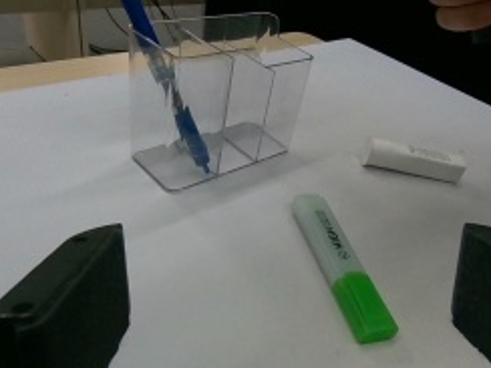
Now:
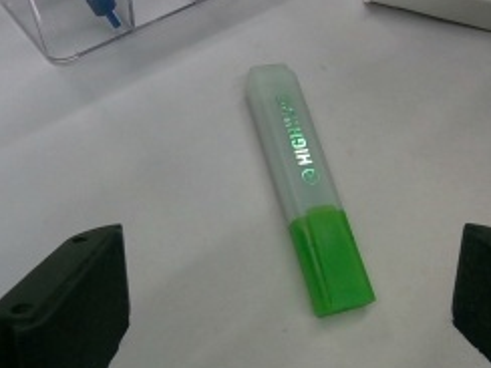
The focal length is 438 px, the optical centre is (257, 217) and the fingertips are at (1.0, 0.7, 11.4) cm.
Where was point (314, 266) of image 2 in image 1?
[353, 306]
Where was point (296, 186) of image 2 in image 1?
[334, 260]
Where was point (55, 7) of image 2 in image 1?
[168, 162]
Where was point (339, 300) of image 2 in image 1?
[372, 326]
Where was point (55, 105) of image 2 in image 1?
[170, 215]
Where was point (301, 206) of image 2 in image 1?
[339, 271]
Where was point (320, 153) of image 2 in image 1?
[348, 244]
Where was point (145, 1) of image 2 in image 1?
[224, 160]
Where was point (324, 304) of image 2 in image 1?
[363, 331]
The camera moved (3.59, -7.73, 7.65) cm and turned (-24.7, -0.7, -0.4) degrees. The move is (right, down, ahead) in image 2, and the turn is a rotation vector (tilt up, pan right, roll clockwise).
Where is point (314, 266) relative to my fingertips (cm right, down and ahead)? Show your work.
Same point in image 1: (353, 306)
Lens distortion: small
Without the rotation = (353, 306) rotated by (24.7, 0.7, 0.4) degrees = (359, 115)
Parallax in y = 115 − 266 = -151 px
Pixels from centre = 115 − 217 = -102 px
Depth = (focal length × move down − pixels from centre × move ahead) ÷ parallax = (438 × (-7.73) − (-102) × 7.65) ÷ (-151) = (-3385.74 − (-780.3)) ÷ (-151) = -2605.44 ÷ (-151) = 17.3 cm
Right of the camera = (x − centre x) × depth ÷ focal length = (314 − 257) × 17.3 ÷ 438 = 2.3 cm
Down from the camera = (y − centre y) × depth ÷ focal length = (266 − 217) × 17.3 ÷ 438 = 1.9 cm
From the fingertips = (right, down, depth) − fingertips = (2.3, 1.9, 17.3) − (1.0, 0.7, 11.4) = (1.3, 1.2, 5.9) cm
If I closed now, would that point be between the fingertips? no
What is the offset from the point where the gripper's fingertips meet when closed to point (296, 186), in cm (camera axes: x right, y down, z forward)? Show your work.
Same point in image 1: (334, 260)
Lens distortion: small
Without the rotation = (334, 260) rotated by (24.7, 0.7, 0.4) degrees = (344, 66)
Parallax in y = 66 − 186 = -120 px
Pixels from centre = 66 − 217 = -151 px
Depth = (focal length × move down − pixels from centre × move ahead) ÷ parallax = (438 × (-7.73) − (-151) × 7.65) ÷ (-120) = (-3385.74 − (-1155.15)) ÷ (-120) = -2230.59 ÷ (-120) = 18.6 cm
Right of the camera = (x − centre x) × depth ÷ focal length = (296 − 257) × 18.6 ÷ 438 = 1.7 cm
Down from the camera = (y − centre y) × depth ÷ focal length = (186 − 217) × 18.6 ÷ 438 = -1.3 cm
From the fingertips = (right, down, depth) − fingertips = (1.7, -1.3, 18.6) − (1.0, 0.7, 11.4) = (0.7, -2.0, 7.2) cm
If I closed now, would that point be between the fingertips? no
